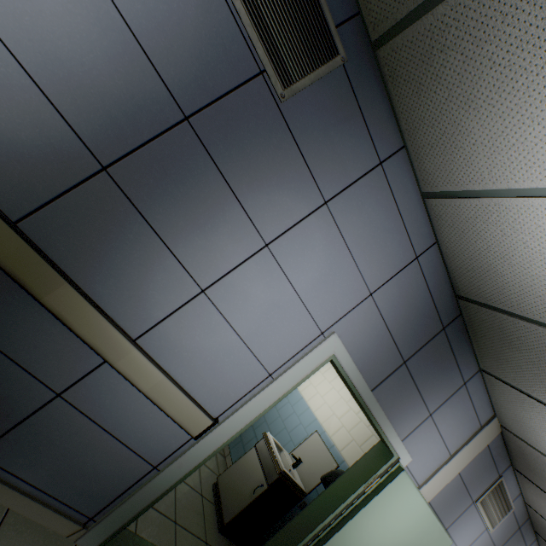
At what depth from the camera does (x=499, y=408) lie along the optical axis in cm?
294

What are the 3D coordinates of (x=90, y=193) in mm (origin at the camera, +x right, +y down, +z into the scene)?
(-914, -398, 1363)

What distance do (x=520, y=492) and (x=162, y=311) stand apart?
5565mm

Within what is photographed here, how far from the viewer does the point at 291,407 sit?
4621mm

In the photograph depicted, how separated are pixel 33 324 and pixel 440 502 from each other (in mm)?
4427

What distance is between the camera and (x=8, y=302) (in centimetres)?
136

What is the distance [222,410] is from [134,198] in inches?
58.8

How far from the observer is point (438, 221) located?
80.2 inches

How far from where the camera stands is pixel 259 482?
10.7 ft

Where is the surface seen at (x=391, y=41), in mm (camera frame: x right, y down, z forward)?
(659, -1291, 1521)

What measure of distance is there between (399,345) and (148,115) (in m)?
2.43

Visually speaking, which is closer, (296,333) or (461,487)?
(296,333)

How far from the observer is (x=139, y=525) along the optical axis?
2260 mm

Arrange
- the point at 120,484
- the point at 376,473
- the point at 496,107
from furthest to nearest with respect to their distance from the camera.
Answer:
the point at 376,473
the point at 120,484
the point at 496,107

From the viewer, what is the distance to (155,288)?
158 cm

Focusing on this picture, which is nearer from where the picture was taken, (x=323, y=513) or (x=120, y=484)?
(x=120, y=484)

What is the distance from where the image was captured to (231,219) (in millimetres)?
1626

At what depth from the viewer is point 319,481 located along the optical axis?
11.4 feet

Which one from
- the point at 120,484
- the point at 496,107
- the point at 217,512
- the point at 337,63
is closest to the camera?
the point at 496,107

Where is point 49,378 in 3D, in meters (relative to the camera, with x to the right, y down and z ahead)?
(-1.23, 0.58, 1.50)

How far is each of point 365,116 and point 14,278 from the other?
7.04 ft

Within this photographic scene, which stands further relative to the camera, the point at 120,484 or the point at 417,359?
the point at 417,359

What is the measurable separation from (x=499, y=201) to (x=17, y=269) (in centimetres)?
256
